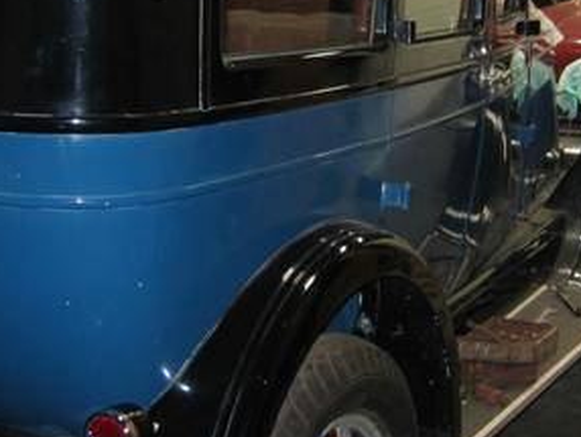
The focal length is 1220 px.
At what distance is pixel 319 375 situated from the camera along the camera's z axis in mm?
2361

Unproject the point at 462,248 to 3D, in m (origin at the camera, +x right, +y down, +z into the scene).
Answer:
(0.50, 0.09, 3.56)

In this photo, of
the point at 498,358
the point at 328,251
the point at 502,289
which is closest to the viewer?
the point at 328,251

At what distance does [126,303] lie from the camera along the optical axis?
213 centimetres

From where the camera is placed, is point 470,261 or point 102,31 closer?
point 102,31

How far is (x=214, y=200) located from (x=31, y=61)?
0.42 metres

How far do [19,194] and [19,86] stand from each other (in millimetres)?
181

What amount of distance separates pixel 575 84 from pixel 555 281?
1.19 metres

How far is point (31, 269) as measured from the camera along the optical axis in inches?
82.9

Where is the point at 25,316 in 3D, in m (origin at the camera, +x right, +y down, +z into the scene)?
(-0.46, 0.17, 2.15)

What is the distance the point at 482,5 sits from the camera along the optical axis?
137 inches

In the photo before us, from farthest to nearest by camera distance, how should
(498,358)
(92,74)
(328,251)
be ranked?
(498,358)
(328,251)
(92,74)

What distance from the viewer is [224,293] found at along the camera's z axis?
232cm

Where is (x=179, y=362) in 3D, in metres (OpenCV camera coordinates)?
(-0.20, 0.26, 2.25)

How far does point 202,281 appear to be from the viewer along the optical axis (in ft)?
7.38

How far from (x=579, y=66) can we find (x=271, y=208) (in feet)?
10.4

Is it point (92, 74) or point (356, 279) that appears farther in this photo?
point (356, 279)

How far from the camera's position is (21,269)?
6.93ft

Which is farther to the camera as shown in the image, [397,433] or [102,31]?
[397,433]

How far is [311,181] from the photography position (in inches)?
99.6

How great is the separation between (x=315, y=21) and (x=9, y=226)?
91 cm

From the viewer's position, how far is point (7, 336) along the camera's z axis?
2189 mm

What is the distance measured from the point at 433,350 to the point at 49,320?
1008 mm
